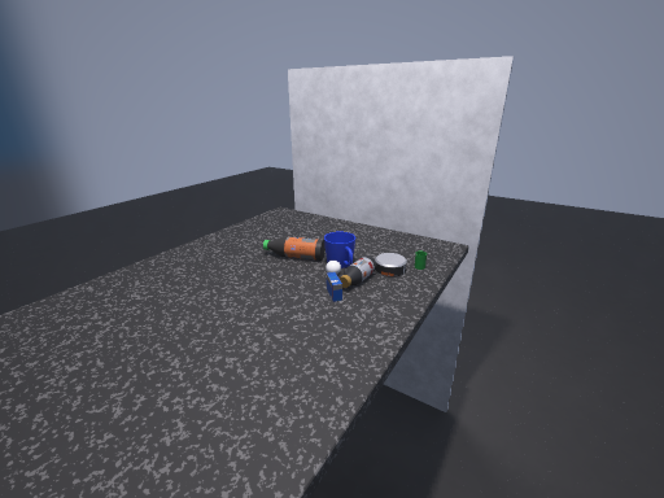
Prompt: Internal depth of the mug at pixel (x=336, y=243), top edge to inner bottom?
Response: 7.3 cm

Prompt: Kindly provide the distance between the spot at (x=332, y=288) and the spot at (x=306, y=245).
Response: 22.3 cm

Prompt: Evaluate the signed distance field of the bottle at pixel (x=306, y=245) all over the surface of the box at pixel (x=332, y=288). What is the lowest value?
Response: 13.8 cm

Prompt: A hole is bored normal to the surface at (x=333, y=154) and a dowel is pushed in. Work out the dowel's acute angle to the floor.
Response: 0°

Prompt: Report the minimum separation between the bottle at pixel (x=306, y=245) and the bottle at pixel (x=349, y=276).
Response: 11.3 cm

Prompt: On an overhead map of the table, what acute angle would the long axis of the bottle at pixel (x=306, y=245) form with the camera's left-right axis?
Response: 13°

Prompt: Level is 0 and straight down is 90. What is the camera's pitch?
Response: 24°

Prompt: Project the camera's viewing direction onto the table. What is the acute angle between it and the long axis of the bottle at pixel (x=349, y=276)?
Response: 36°

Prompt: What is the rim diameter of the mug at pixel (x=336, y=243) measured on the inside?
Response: 8.3 cm

